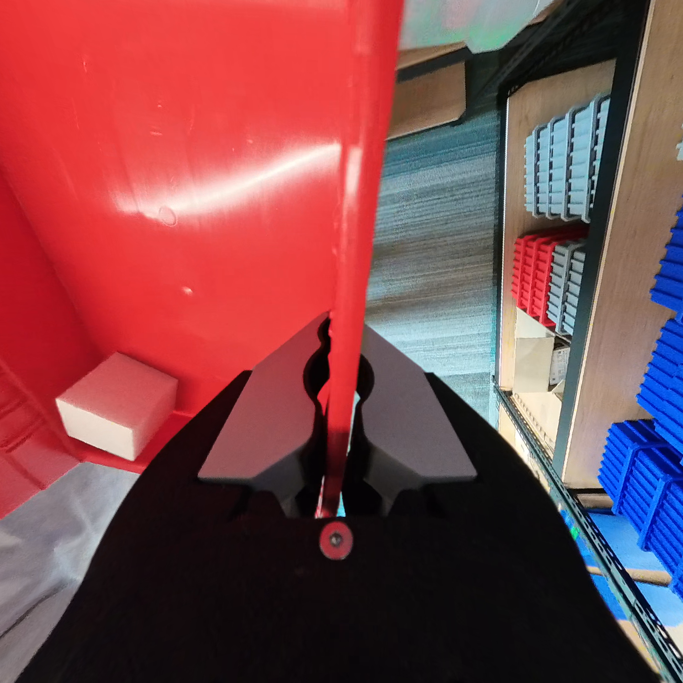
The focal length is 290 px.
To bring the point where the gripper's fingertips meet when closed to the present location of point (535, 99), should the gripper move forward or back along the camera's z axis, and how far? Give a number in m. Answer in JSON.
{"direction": "forward", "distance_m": 0.788}

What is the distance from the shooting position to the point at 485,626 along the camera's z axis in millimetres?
41

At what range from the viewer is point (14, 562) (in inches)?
9.06

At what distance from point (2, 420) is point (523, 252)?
129.1 centimetres

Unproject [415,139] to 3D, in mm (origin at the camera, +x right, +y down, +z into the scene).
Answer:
(285, -778, 1103)

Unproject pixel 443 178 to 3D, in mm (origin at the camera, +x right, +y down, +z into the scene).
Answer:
(409, -652, 1146)

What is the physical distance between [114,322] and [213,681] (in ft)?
0.741

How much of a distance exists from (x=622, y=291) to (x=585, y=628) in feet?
2.837

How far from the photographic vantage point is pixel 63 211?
0.157 m

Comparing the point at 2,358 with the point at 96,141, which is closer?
the point at 96,141

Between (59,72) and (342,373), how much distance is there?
17.5 centimetres

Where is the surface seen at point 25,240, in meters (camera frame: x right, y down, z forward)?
(-0.181, -0.058, 0.164)

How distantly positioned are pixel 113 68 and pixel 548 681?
8.26 inches

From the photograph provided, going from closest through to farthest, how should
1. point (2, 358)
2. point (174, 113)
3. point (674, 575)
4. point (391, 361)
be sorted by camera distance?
point (391, 361) < point (174, 113) < point (2, 358) < point (674, 575)

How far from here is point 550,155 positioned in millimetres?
845

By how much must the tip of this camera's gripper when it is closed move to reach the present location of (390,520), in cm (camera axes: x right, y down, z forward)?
(1.1, 4.6, -10.0)

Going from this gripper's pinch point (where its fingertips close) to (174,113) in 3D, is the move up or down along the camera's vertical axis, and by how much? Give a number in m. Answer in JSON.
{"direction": "up", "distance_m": 0.083}

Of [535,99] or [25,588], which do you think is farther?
[535,99]

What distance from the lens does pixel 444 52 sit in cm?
47.9

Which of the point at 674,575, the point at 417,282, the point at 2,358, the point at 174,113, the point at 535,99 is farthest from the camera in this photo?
the point at 417,282

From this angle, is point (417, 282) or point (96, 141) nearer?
point (96, 141)

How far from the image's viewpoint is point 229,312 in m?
0.179

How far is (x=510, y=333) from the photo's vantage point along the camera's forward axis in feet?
4.220

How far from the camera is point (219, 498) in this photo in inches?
2.39

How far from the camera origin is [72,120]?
13.0 cm

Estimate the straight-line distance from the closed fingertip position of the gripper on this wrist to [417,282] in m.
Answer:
1.262

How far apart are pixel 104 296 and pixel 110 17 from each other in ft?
0.462
